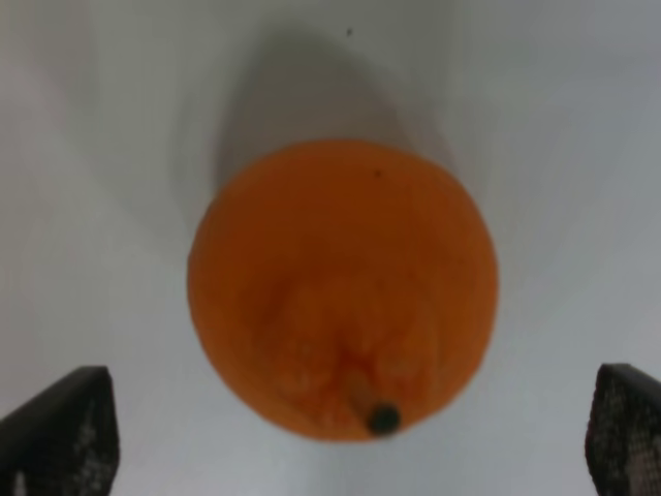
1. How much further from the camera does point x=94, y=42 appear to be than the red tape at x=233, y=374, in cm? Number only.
Can't see any red tape
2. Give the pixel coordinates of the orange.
x=340, y=279
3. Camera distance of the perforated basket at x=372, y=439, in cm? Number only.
No perforated basket visible
